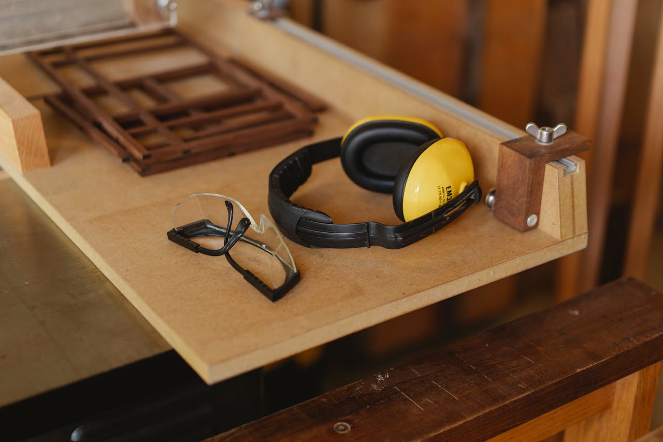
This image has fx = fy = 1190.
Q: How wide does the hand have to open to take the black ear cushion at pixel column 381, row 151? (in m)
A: 0.072 metres.
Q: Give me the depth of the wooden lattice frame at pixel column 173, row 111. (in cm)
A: 136.4 centimetres.
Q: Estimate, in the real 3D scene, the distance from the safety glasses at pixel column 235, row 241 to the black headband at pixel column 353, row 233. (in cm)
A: 10.8 centimetres.
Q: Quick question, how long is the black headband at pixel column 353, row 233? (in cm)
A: 19.3 centimetres.
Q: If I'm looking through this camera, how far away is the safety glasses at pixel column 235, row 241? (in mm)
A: 1080 millimetres.
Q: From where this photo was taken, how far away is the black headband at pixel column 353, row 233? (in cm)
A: 109.0 centimetres.
